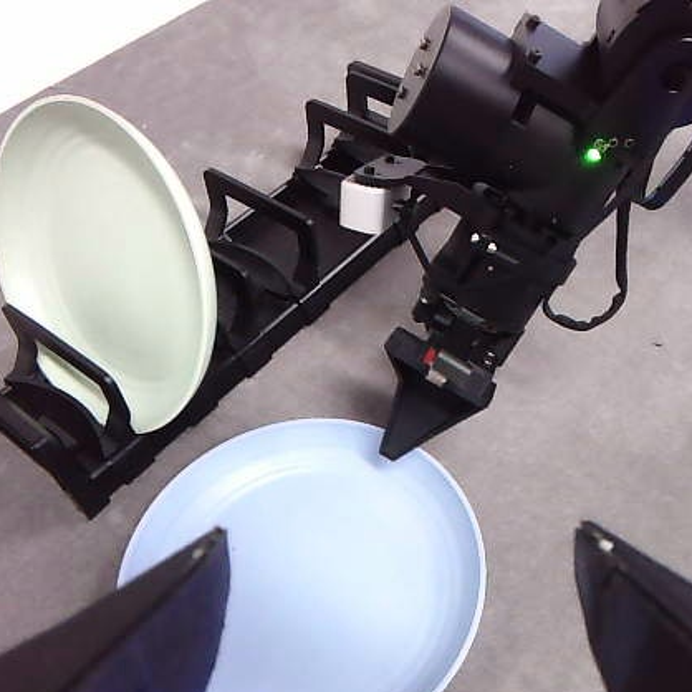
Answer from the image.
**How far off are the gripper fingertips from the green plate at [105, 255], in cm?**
about 39.8 centimetres

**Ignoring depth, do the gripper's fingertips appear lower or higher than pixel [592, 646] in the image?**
higher

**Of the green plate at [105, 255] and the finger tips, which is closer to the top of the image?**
the green plate at [105, 255]

